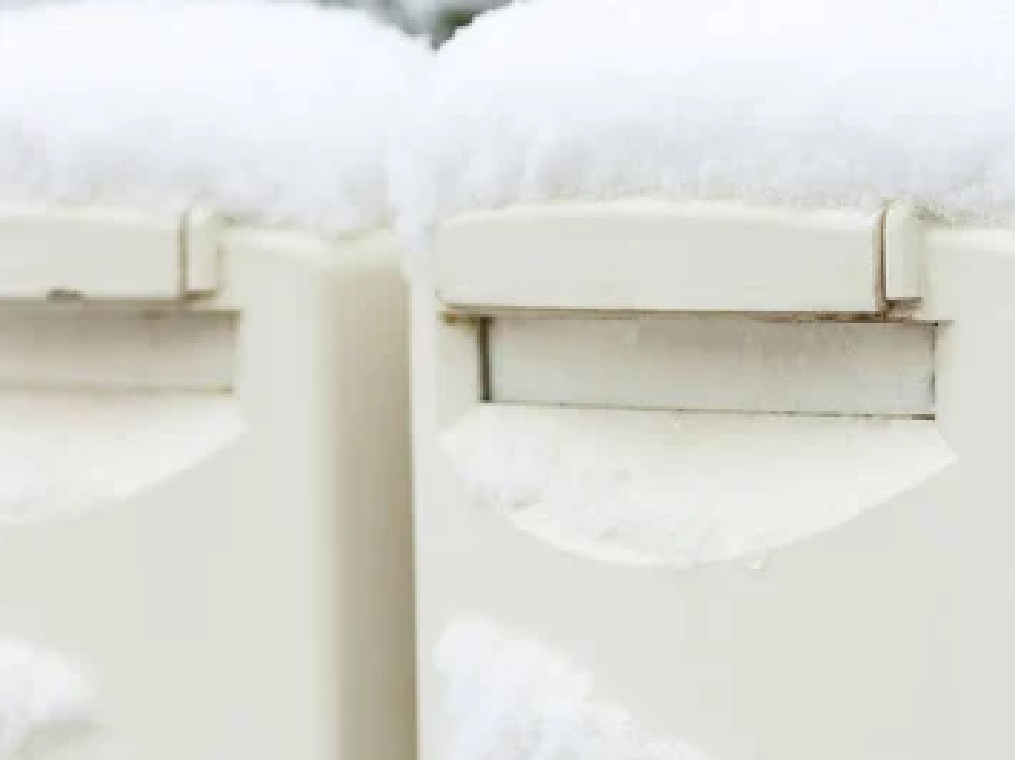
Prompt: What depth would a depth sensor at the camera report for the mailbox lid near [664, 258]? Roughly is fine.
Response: Roughly 1.5 m

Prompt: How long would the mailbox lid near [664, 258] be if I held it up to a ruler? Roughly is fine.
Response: Roughly 0.2 m

